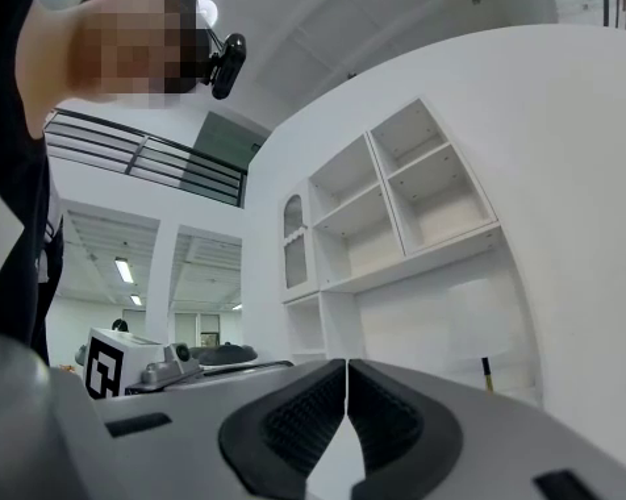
What's the depth to pixel (428,141), in inches? Reply in plain English.
Answer:
Along the camera's viewing axis, pixel (428,141) is 31.8 inches out.
how much deeper in the frame is pixel (425,137) than pixel (487,133)
In inches, please. Reply in plain English.
Answer:
Taking pixel (487,133) as the reference, pixel (425,137) is farther away by 7.7 inches.
How far is pixel (425,137) from pixel (428,141), in inches? Reply in plain English.
Answer:
The direct distance between pixel (425,137) and pixel (428,141) works out to 1.0 inches.
Guess how far pixel (385,219) is from the lens. In inches, please. Reply in plain English.
Answer:
Pixel (385,219) lies at roughly 35.8 inches from the camera.
Pixel (385,219) and pixel (309,326): distance, in inches? Reply in plain English.
Answer:
Taking depth into account, pixel (385,219) and pixel (309,326) are 26.4 inches apart.
Between pixel (209,176) and pixel (487,133), what's the distance, in inches? Reply in plain English.
Answer:
distance from pixel (209,176) to pixel (487,133) is roughly 124.2 inches
So how far away from us is pixel (209,176) in this picture, in inches? Reply in plain English.
Answer:
The distance between the lens and pixel (209,176) is 108.2 inches.
